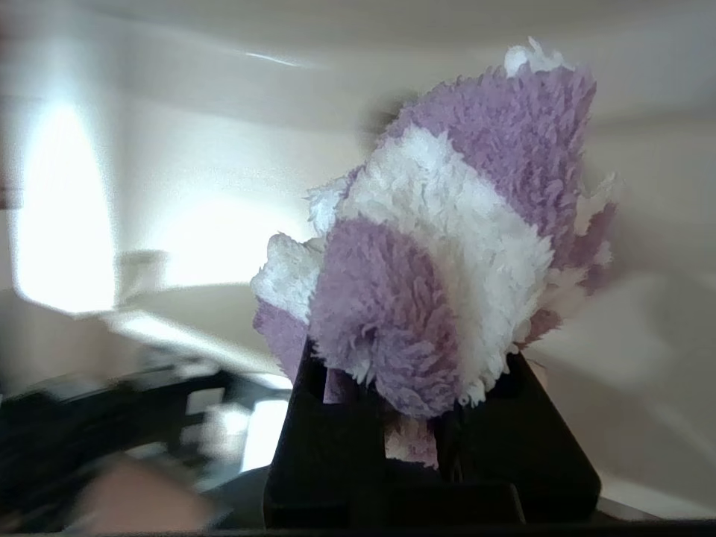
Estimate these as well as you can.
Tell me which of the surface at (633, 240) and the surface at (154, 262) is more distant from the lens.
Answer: surface at (154, 262)
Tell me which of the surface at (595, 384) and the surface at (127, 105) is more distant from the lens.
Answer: surface at (127, 105)
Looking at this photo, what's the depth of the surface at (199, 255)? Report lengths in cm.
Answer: 54.2
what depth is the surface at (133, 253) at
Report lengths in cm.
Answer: 52.4
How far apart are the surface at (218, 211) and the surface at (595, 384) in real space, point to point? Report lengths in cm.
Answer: 40.9
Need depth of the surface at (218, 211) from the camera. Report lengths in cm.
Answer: 53.8
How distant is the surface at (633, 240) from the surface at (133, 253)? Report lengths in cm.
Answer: 48.0
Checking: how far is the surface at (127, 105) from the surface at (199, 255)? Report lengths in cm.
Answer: 17.0
